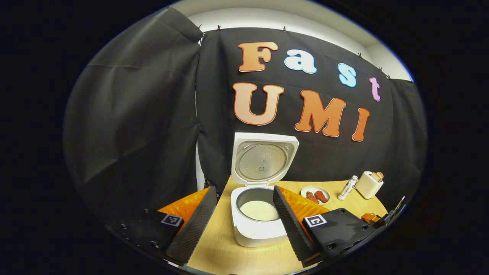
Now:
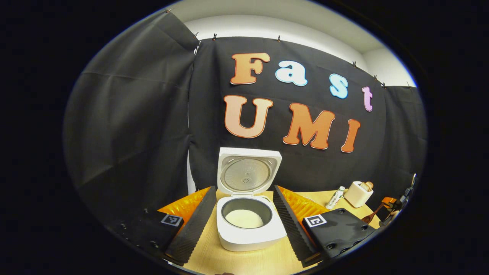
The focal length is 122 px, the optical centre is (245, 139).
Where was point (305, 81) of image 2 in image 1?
[314, 69]
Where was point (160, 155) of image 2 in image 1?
[168, 146]
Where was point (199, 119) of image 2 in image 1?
[208, 108]
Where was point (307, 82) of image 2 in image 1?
[316, 70]
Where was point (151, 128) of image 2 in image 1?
[158, 118]
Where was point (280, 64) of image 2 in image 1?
[288, 52]
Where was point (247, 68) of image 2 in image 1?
[255, 56]
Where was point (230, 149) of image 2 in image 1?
[245, 134]
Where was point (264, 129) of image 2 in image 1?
[276, 116]
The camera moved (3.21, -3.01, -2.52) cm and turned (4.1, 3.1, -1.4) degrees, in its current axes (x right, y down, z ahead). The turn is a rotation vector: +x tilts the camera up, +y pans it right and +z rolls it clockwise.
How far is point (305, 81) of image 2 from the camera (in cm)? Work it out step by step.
Match in image 1: (314, 69)
Lens distortion: too large to triangulate
Depth ≈ 68.3 cm
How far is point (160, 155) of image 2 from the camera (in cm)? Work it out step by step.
Match in image 1: (168, 146)
Lens distortion: too large to triangulate
Depth ≈ 59.5 cm
